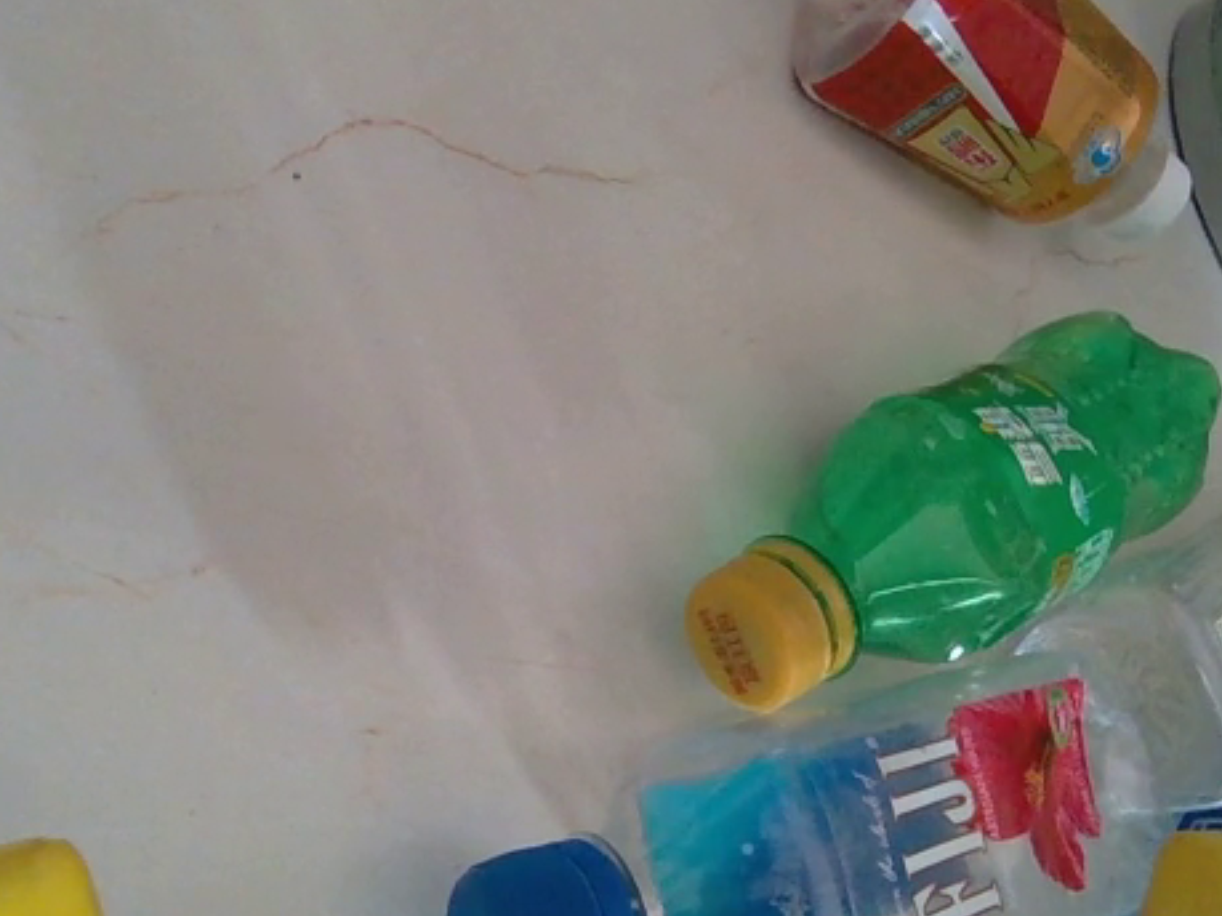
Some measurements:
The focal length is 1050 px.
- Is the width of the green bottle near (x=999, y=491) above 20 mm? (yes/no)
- Yes
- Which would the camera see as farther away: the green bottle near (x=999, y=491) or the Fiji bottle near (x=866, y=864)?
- The green bottle
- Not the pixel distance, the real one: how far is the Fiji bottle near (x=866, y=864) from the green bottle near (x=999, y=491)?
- 3.3 in
